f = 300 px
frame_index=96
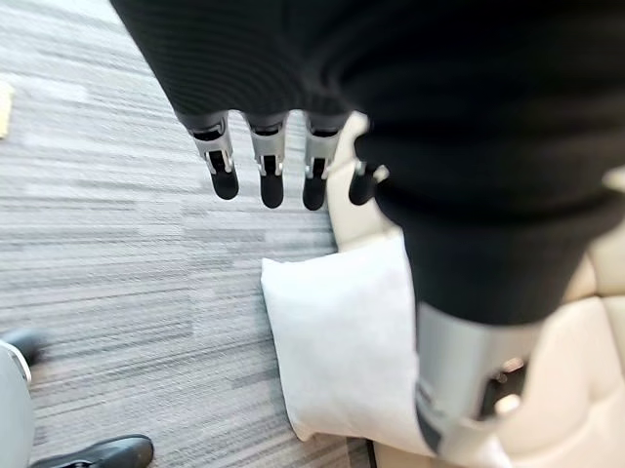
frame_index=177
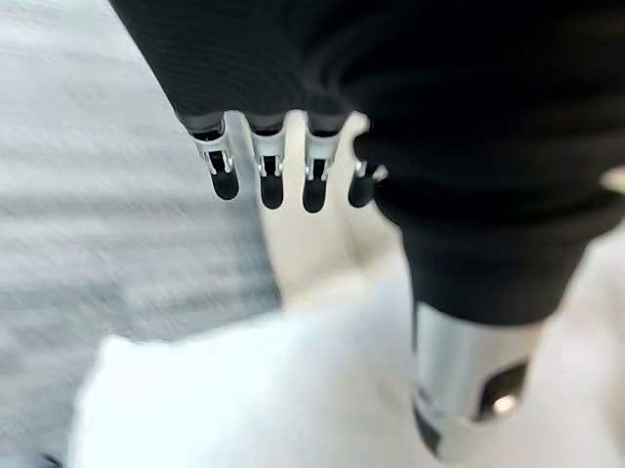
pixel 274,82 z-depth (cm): 7
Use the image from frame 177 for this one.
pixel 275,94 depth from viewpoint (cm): 8
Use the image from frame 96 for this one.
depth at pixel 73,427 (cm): 47
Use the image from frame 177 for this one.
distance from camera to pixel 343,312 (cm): 16
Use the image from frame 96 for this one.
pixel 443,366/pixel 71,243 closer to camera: pixel 443,366
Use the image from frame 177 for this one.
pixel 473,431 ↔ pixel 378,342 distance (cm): 6
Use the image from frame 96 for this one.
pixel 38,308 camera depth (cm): 49
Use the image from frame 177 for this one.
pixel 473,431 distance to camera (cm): 8
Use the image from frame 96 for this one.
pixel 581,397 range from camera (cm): 51
